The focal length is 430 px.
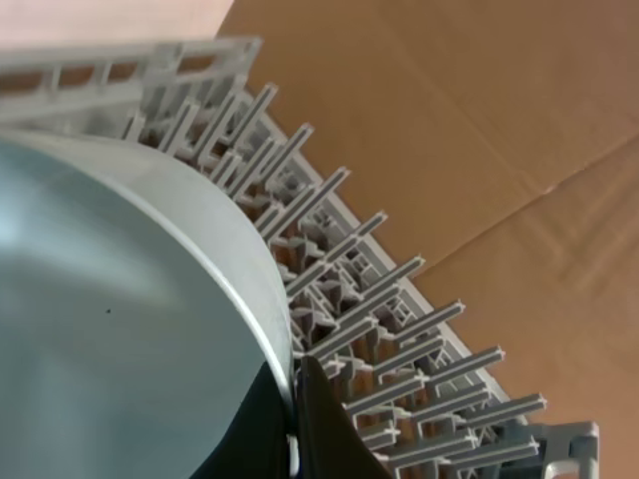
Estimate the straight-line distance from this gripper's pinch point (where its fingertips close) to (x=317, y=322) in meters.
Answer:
0.29

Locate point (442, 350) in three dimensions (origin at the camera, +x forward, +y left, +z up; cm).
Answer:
(47.0, -12.9, -11.8)

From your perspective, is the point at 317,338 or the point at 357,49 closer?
the point at 317,338

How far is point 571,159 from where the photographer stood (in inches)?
16.26

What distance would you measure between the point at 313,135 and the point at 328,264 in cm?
19.2

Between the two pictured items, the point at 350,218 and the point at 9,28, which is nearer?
the point at 9,28

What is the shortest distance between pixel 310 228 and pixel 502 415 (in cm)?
24.9

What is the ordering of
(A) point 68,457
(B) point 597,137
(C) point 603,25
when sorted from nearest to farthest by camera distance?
(A) point 68,457 → (C) point 603,25 → (B) point 597,137

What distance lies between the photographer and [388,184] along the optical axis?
50.5 cm

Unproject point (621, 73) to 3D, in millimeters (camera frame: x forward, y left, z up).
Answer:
(375, -247, 137)

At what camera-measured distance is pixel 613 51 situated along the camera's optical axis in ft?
1.22

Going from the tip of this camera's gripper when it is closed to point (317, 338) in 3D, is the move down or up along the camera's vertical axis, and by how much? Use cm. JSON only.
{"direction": "down", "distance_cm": 5.3}

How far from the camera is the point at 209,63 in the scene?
0.40 m

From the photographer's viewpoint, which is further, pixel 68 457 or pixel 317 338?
pixel 317 338

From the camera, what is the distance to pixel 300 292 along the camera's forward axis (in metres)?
0.38

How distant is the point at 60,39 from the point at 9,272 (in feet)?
1.14

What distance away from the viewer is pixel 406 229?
0.51m

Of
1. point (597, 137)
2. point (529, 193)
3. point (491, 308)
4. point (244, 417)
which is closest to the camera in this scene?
point (244, 417)

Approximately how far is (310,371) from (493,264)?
0.44 metres

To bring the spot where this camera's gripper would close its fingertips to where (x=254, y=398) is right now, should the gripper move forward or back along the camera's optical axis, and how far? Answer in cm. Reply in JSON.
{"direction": "back", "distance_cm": 2.1}

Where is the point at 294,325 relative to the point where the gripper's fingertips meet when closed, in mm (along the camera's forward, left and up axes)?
(270, 13, -38)

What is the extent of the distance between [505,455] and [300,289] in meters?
0.21

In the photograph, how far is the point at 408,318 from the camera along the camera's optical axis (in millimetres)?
460

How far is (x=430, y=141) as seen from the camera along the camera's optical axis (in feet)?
1.53

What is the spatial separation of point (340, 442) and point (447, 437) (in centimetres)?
30.0

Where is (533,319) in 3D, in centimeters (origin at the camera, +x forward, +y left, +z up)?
(48.2, -22.7, -8.6)

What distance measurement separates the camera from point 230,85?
426mm
